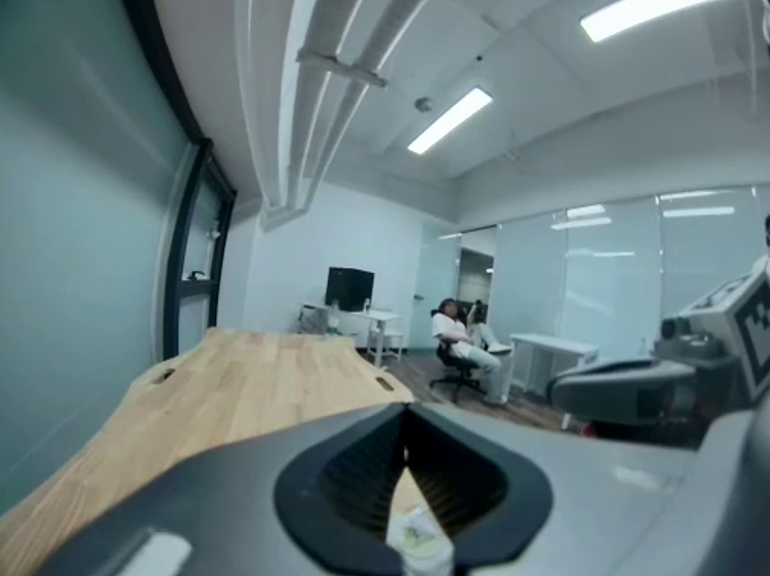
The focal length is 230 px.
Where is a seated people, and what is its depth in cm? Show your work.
Location: (447, 328)
Edge pixels: (441, 303), (508, 388)
Size in pixels = sqrt((508 - 441)^2 + (388 - 303)^2) = 108 px
Physical size: about 124.7 cm
Depth = focal length * physical size / size in pixels = 230 * 124.7 / 108 = 265.6 cm
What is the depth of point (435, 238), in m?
4.134
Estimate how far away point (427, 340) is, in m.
3.996
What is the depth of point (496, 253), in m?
3.511
